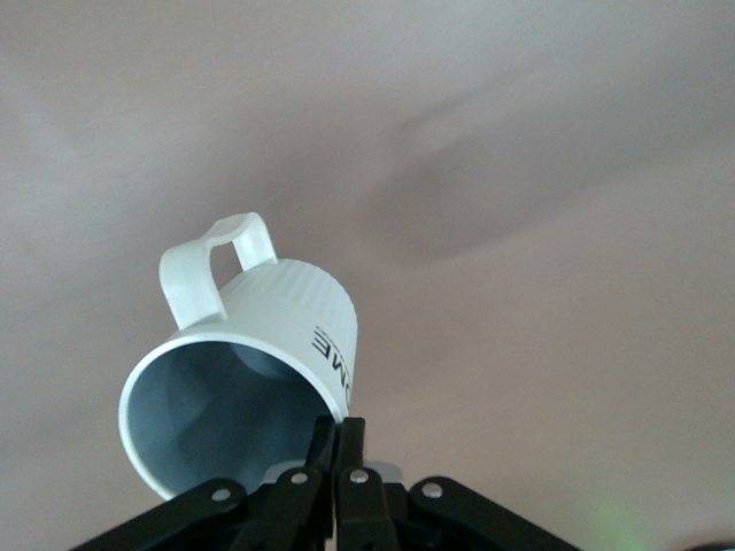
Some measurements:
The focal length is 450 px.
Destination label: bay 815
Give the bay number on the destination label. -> Bay 815
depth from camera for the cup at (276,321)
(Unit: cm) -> 16.1
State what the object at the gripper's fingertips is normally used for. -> Holding drinks
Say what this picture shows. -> A white mug with a handle is tilted at the tips of a black gripper, in front of a plain pale surface.
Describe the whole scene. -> A black gripper reaches up from the bottom of the view, with a white mug at its fingertips. The mug is tilted so its open end faces the camera, and dark lettering shows on its side. Behind it is a plain greyish-beige surface with soft shadows and a faint green glow at the lower right.
